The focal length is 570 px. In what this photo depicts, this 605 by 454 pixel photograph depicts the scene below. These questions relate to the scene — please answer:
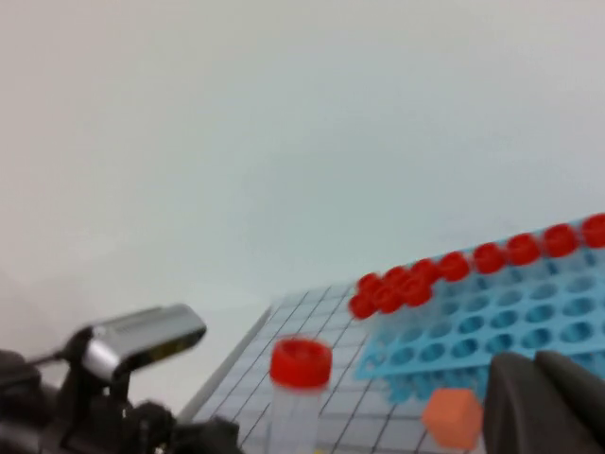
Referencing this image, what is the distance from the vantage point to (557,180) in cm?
63.0

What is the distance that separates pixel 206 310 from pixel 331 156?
17.11 inches

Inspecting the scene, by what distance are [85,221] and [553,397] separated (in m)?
1.171

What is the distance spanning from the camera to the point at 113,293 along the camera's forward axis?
1290mm

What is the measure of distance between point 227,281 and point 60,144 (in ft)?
1.288

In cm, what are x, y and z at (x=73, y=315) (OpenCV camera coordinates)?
(-56.7, 20.7, 147.0)

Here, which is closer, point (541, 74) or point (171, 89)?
point (541, 74)

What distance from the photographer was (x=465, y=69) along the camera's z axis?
1.996 feet

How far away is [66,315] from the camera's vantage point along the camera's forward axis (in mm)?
1484

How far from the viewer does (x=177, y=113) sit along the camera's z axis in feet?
2.810

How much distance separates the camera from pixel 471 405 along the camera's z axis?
18.92 inches

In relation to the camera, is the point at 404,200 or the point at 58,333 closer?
the point at 404,200

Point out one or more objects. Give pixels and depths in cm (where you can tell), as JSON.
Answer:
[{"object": "rack", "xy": [492, 322], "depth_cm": 52.1}, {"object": "held tube", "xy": [302, 365]}]

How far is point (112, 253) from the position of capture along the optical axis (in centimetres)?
118.5

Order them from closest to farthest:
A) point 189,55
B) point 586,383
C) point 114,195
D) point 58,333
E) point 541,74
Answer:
point 586,383
point 541,74
point 189,55
point 114,195
point 58,333

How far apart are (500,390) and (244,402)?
65.0cm

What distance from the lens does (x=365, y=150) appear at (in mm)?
730

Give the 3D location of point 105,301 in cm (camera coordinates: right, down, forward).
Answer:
(-44.1, 15.5, 133.6)
